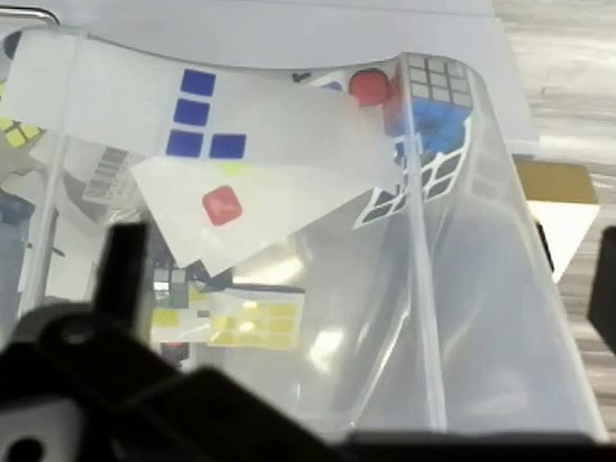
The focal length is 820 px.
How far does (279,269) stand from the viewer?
39.5 cm

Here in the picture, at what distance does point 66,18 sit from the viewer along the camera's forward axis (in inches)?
24.04

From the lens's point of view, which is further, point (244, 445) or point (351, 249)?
point (351, 249)

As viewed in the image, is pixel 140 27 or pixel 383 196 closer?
pixel 383 196

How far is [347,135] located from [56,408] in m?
0.276

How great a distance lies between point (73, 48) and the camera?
14.54 inches

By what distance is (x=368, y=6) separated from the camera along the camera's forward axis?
2.185ft

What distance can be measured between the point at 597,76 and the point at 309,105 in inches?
55.92

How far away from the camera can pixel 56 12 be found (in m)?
0.614

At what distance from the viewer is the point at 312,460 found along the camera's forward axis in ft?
0.283

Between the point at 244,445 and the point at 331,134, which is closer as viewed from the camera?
the point at 244,445

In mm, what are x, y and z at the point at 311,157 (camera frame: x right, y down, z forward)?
(1, -33, 363)

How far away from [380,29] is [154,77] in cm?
31.3

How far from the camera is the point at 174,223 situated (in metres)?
0.361

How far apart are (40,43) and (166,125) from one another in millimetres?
73

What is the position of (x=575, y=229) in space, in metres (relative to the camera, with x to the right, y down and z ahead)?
(0.170, -0.002, 0.552)

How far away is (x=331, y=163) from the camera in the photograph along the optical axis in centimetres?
36.3
